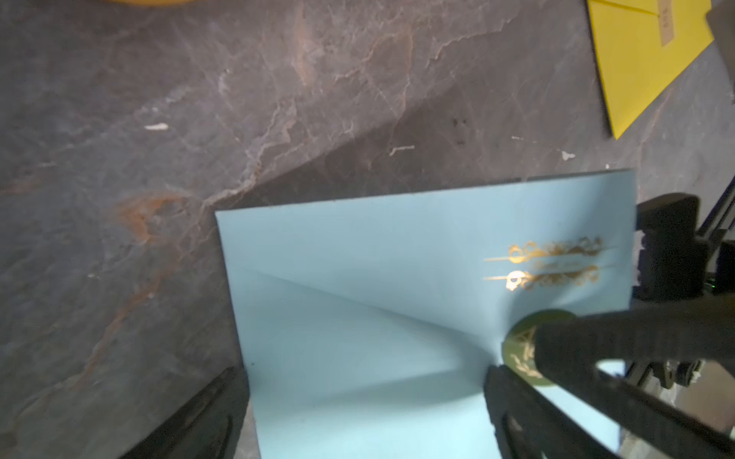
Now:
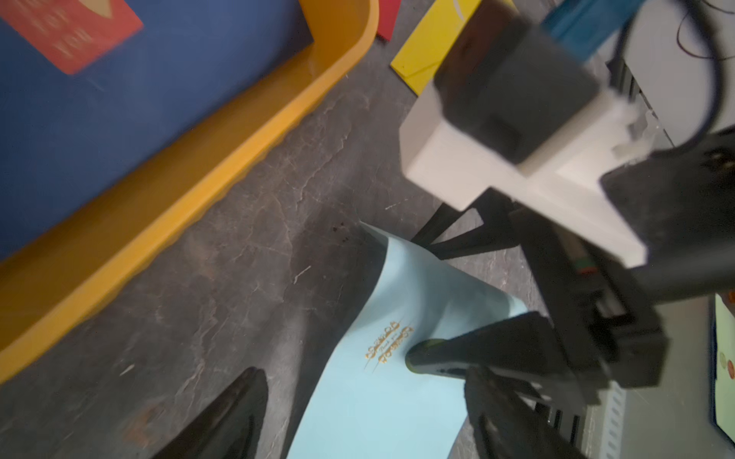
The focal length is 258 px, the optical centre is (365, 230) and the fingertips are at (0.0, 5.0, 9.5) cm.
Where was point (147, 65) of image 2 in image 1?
out of view
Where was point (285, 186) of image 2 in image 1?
[425, 29]
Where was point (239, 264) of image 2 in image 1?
[340, 86]
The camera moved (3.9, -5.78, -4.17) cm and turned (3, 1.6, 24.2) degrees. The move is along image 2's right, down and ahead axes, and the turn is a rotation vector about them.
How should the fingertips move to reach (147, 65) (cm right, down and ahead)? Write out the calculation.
Same point in image 1: out of view, so can't triangulate
Depth ≈ 11.4 cm
Right of the camera ≈ -9.7 cm
Down from the camera ≈ -6.9 cm
Offset = (right, down, depth) − fingertips = (-9.7, -6.9, 11.4) − (0.0, 5.0, 9.5) = (-9.7, -11.9, 1.9) cm
If I closed now, would that point be between the fingertips? no
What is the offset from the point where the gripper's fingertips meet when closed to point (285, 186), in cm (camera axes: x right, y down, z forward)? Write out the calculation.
Same point in image 1: (425, 29)
Lens distortion: small
With the camera's turn undone = (425, 29) rotated by (-3, -1.6, -24.2) degrees = (334, 45)
Parallax in y = 45 − 186 = -141 px
Pixels from centre = 45 − 230 = -185 px
Depth = (focal length × move down − pixels from centre × move ahead) / parallax = (258 × (-5.78) − (-185) × (-4.17)) / (-141) = (-1491.24 − 771.45) / (-141) = -2262.69 / (-141) = 16.0 cm
Right of the camera ≈ -5.0 cm
Down from the camera ≈ -2.5 cm
Offset = (right, down, depth) − fingertips = (-5.0, -2.5, 16.0) − (0.0, 5.0, 9.5) = (-5.0, -7.5, 6.5) cm
If I closed now, would that point be between the fingertips? no
